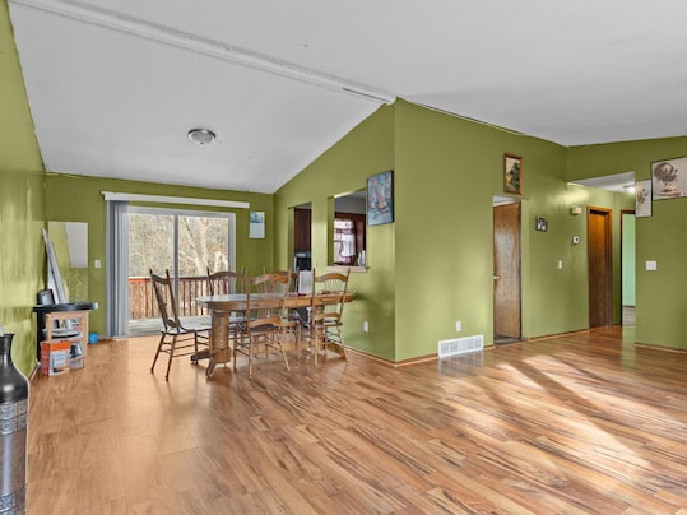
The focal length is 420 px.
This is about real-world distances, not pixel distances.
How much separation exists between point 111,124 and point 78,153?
44.7 inches

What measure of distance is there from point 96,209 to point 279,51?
4390mm

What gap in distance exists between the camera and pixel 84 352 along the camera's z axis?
4726 mm

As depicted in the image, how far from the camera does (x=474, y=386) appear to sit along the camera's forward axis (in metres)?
3.63

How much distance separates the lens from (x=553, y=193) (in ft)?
19.7

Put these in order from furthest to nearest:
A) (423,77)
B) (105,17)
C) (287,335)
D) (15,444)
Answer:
(287,335)
(423,77)
(105,17)
(15,444)

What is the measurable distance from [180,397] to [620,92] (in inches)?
191

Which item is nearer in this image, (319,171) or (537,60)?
(537,60)

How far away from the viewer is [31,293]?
425 centimetres

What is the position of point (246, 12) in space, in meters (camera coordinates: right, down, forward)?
(-0.67, -1.71, 2.98)

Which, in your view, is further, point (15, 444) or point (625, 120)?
point (625, 120)

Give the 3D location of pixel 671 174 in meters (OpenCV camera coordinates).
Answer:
(4.14, -1.05, 5.08)

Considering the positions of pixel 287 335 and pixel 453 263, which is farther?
pixel 287 335

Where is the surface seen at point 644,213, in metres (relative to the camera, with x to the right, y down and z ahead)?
(3.97, -0.58, 5.32)

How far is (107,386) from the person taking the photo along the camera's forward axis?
3.91m

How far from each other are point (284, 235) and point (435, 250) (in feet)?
11.0

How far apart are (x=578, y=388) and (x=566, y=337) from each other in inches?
105

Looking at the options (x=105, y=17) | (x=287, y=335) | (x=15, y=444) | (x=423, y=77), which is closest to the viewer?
(x=15, y=444)

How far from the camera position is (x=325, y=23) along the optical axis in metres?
3.07

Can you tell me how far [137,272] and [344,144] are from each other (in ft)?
13.4

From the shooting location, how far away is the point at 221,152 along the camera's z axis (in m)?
5.82

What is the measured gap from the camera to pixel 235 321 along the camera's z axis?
16.2 feet

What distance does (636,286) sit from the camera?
540 centimetres
